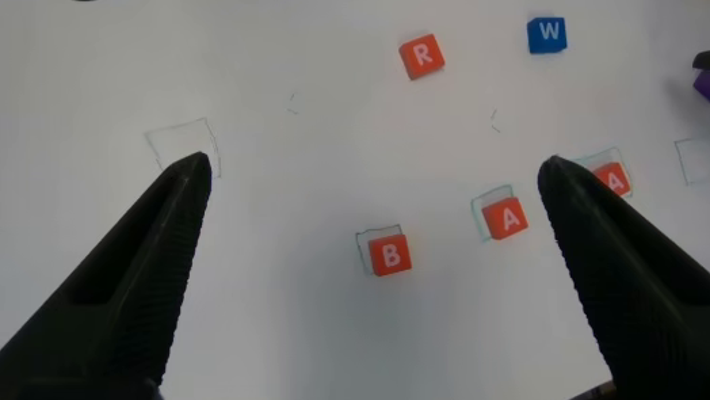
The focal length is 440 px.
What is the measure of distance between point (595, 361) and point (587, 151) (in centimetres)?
19.7

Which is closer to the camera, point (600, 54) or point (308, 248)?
point (308, 248)

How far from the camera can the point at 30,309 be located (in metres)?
0.321

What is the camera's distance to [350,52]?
37.8 centimetres

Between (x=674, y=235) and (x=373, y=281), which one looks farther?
(x=674, y=235)

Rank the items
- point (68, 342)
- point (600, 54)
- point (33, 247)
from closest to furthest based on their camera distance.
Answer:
point (68, 342)
point (33, 247)
point (600, 54)

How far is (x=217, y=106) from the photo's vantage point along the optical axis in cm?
35.3

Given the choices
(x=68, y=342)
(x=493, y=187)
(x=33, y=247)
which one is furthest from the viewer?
(x=493, y=187)

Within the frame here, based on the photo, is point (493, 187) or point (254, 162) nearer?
point (254, 162)

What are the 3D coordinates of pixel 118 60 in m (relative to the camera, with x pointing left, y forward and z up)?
(0.190, 0.337, 0.112)

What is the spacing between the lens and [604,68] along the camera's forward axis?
17.03 inches

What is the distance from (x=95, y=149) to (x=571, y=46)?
0.437m

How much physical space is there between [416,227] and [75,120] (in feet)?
0.956

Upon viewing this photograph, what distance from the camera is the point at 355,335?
1.221 feet

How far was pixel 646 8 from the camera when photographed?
0.445 m

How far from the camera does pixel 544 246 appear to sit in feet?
1.354

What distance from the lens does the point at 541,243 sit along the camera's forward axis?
1.352ft

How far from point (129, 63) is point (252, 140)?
0.115 m

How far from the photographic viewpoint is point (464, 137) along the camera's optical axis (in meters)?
0.399

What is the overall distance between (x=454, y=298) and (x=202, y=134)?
25.7 centimetres

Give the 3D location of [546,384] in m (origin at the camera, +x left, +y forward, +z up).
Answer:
(-0.173, 0.408, -0.167)

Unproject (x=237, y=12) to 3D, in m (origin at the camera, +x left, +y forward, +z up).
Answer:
(0.099, 0.358, 0.157)

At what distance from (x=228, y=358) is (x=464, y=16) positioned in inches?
14.25
